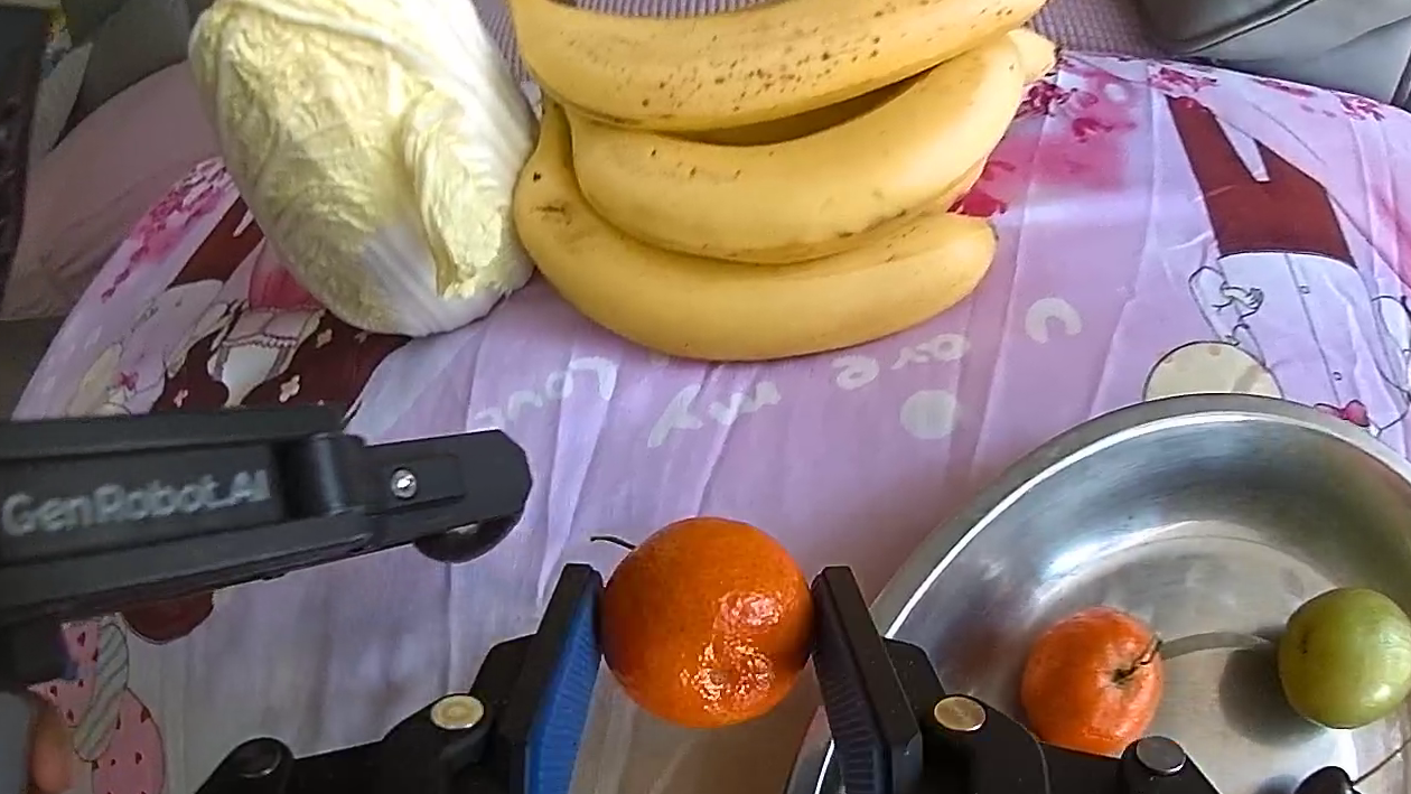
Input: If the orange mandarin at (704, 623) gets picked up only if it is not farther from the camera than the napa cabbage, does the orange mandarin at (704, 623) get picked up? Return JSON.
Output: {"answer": "yes"}
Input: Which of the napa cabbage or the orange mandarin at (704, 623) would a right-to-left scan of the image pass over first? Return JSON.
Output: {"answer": "the orange mandarin"}
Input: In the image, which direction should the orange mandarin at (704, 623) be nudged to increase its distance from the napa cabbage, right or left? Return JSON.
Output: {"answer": "right"}
